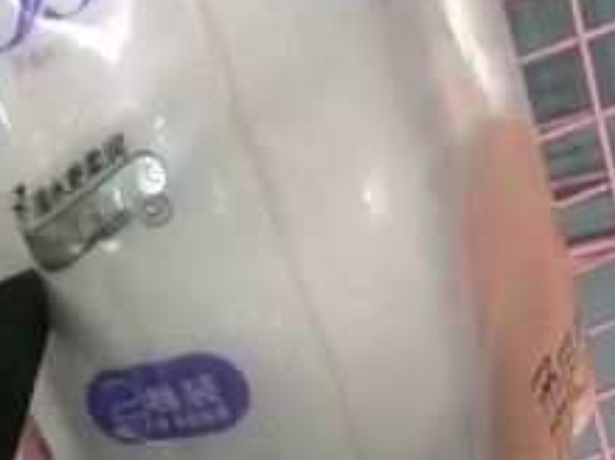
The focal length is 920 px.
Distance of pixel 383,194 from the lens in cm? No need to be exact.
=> Somewhere near 13cm.
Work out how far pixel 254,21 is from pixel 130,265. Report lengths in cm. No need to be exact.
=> Straight line: 4cm.
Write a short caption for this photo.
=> Close-up of a white plastic-wrapped pack
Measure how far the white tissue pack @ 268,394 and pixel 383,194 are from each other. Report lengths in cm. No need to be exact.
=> Around 3cm.
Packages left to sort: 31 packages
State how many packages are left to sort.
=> There are 31 packages left to sort.
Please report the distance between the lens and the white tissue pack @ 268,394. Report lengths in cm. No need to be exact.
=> It's about 13cm away.
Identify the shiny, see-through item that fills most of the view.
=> It is a clear plastic package with white contents and printed labels.
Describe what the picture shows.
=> A close-up shows a plastic-wrapped white package with Chinese text, a purple oval label and an orange area, with pink grid lines behind it on the right and a dark shape at the left edge.
